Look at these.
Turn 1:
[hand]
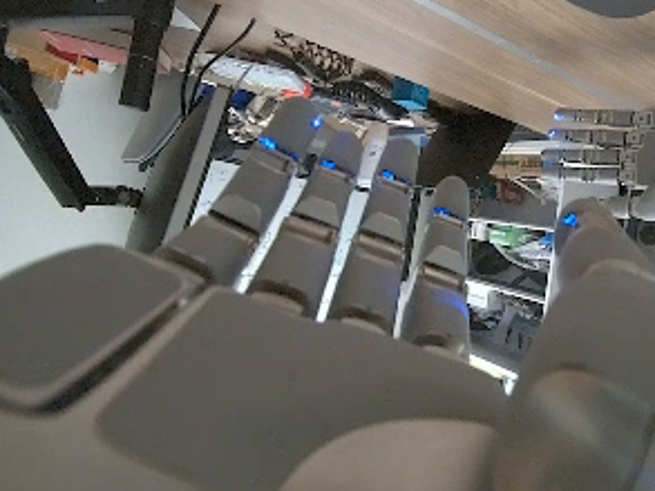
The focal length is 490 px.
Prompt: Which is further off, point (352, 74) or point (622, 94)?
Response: point (352, 74)

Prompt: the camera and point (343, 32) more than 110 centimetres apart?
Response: no

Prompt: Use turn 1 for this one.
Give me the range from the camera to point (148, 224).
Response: It's roughly 82.5 centimetres from the lens.

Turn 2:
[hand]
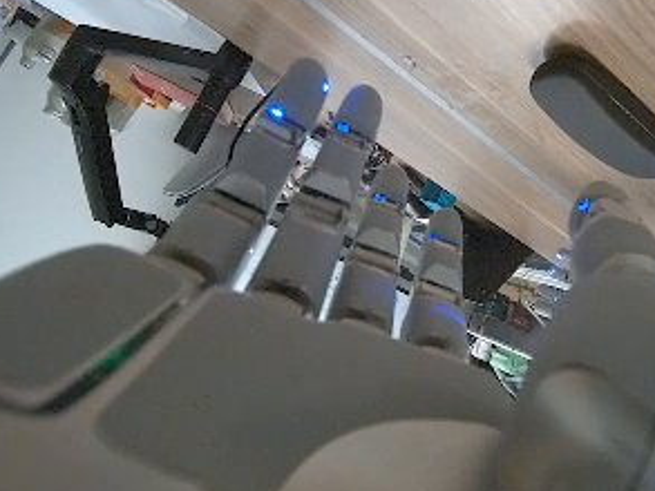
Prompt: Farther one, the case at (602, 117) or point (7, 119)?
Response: The farther one is point (7, 119).

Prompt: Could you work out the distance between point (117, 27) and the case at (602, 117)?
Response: Somewhere around 106.6 centimetres.

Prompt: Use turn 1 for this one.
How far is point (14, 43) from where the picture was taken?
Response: Somewhere near 139.9 centimetres.

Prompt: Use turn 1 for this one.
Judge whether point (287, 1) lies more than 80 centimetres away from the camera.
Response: no

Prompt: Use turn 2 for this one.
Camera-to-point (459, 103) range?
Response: Roughly 53.8 centimetres.

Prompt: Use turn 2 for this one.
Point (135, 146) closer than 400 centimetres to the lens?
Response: yes

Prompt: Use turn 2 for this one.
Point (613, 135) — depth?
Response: I'd estimate 36.8 centimetres.

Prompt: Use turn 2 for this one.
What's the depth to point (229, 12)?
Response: It's roughly 64.6 centimetres from the lens.

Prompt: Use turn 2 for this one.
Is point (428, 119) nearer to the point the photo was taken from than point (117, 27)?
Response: yes

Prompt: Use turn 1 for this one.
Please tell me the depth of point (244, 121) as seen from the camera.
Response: 184.4 centimetres or so.

